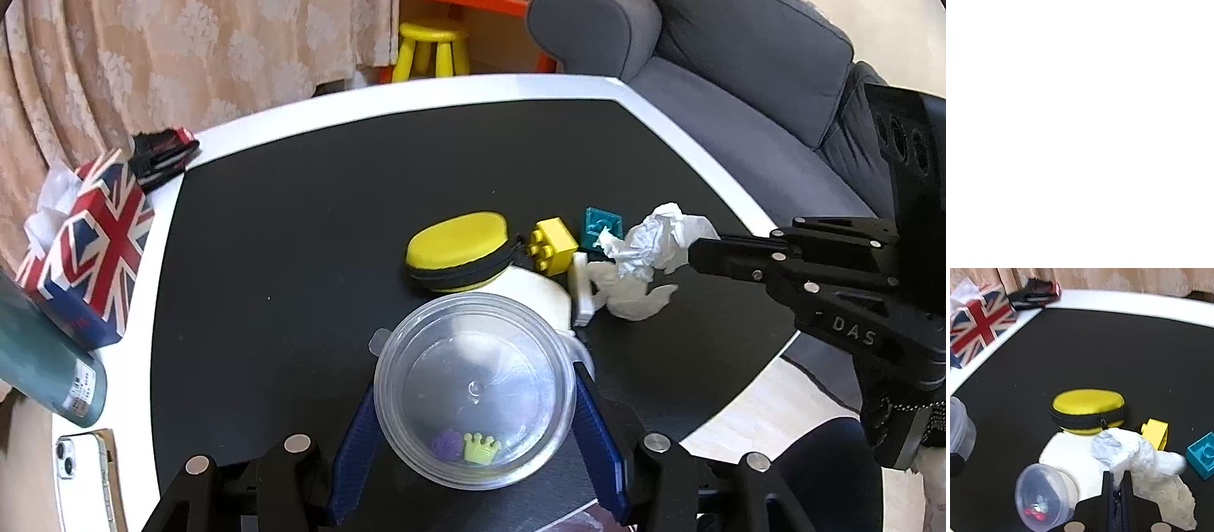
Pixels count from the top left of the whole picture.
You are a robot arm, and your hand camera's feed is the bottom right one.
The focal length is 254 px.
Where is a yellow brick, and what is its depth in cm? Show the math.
Pixel: (1156, 432)
Edge pixels: (1141, 431), (1167, 437)
Size in the image = sqrt((1167 - 1141)**2 + (437 - 431)**2) = 27 px
True size ~ 2.5 cm
Depth = focal length * true size / size in the image = 254 * 2.5 / 27 = 23.5 cm
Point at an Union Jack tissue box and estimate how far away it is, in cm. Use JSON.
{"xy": [977, 322], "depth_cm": 40.4}
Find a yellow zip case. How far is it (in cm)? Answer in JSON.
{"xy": [1089, 408], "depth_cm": 23.5}
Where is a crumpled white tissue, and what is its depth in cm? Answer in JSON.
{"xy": [1154, 475], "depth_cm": 13.9}
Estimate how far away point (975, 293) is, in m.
0.42
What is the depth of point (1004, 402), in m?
0.34
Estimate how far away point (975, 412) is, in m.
0.33
